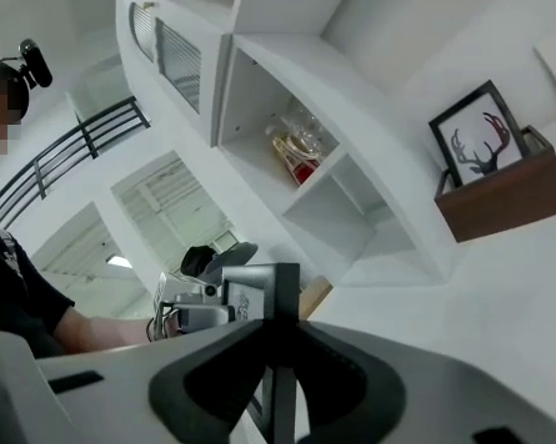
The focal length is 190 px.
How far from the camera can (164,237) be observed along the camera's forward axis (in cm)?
310.5

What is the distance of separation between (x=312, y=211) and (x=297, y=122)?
0.854ft

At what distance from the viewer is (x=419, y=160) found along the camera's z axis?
281 millimetres

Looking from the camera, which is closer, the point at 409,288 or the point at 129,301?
the point at 409,288

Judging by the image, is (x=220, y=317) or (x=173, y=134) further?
(x=173, y=134)

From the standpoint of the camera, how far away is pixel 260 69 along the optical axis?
317 millimetres

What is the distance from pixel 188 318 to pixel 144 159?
86.18 inches

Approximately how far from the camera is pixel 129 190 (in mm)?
1974

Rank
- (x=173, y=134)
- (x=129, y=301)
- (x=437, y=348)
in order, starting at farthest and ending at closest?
(x=129, y=301) > (x=173, y=134) > (x=437, y=348)

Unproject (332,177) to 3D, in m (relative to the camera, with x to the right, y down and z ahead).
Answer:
(0.168, -0.137, 0.560)

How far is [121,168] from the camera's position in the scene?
5.309 feet

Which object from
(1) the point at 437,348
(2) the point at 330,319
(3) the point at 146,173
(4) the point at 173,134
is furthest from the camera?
(3) the point at 146,173

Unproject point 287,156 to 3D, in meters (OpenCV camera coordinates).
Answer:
(0.024, -0.163, 0.456)

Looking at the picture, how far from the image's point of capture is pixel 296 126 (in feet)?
0.931

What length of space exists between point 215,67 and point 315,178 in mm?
268

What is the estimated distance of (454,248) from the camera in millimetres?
246

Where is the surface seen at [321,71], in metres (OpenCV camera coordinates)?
(0.069, -0.244, 0.257)

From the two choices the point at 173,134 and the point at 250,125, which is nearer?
the point at 250,125

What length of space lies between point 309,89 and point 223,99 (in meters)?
0.206

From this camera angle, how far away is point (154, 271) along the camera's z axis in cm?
147.1

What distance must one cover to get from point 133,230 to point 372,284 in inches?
75.84

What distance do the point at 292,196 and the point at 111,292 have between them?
436.4 cm

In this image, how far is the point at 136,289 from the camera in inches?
127.88
